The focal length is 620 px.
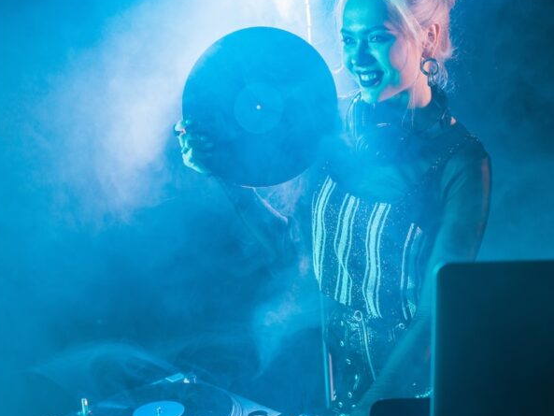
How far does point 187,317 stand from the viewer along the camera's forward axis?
258cm

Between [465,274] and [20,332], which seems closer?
[465,274]

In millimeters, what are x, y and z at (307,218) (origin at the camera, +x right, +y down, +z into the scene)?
(106, 35, 2099)

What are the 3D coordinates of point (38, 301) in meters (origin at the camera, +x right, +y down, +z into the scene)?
(-0.83, 0.33, 2.22)

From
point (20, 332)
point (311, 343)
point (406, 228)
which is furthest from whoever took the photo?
point (311, 343)

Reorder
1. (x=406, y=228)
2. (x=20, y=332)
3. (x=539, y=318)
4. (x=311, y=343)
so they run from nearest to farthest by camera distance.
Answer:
(x=539, y=318) < (x=406, y=228) < (x=20, y=332) < (x=311, y=343)

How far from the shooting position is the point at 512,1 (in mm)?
2299

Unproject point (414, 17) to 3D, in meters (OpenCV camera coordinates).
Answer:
(0.46, -0.63, 2.04)

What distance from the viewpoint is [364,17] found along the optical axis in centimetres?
196

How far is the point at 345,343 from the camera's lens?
199cm

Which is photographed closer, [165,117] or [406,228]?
[406,228]

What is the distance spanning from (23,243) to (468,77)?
1.76 m

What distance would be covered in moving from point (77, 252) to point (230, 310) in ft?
2.24

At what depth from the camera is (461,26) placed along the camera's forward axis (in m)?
2.36

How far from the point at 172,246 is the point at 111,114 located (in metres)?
0.57

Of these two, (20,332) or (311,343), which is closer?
(20,332)

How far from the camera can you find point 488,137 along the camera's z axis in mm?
2445

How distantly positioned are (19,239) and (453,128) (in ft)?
4.85

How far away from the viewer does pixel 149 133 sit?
246 centimetres

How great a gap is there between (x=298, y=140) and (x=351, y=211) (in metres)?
0.37

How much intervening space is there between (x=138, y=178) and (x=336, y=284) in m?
0.93

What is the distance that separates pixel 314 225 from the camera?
79.6 inches

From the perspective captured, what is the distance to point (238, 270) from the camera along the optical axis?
2.64 meters
